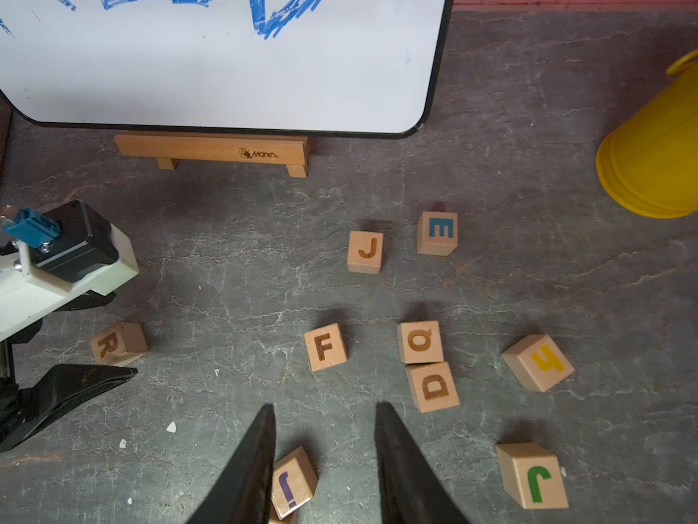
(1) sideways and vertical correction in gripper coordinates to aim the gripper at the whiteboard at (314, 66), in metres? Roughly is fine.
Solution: 0.01 left / 0.11 up
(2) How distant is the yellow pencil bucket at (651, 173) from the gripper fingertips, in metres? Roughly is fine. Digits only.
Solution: 0.32
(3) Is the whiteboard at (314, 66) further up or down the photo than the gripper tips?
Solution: up
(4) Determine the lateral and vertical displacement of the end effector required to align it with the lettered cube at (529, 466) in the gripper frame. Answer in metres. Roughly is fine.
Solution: 0.14 right / 0.13 down
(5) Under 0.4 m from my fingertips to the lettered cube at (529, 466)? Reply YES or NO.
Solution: YES
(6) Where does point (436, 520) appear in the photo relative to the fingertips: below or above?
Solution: below
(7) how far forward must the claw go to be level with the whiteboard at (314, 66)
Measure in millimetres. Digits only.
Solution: 203
